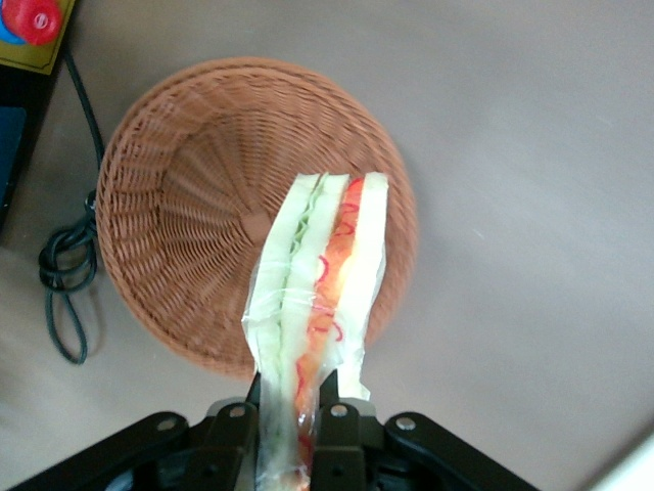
Could you estimate how far the spot at [252, 113] is from the camera? Roughly is fine.
Answer: 365 mm
Need depth of the spot at [211, 83] from the camera. Roughly is fine.
Answer: 330 mm
Please tell me the depth of the spot at [35, 277] as seen from the camera. Roughly is fine.
Answer: 456 mm
Range to the spot at [223, 300]? Roughly is fine.
Answer: 418 mm
How distant is the spot at [543, 70] from the spot at [252, 113]? Roughly is fine.
Answer: 256 mm
For this image, determine the depth of the spot at [543, 70]. Roughly is fine.
Answer: 337 mm
How far into the scene is the spot at [288, 316], counting from the camera? Roughly is fine.
Answer: 142 mm
Please determine how far apart the spot at [211, 83] and the spot at [288, 316] are. Roughly is fine.
Answer: 263 mm
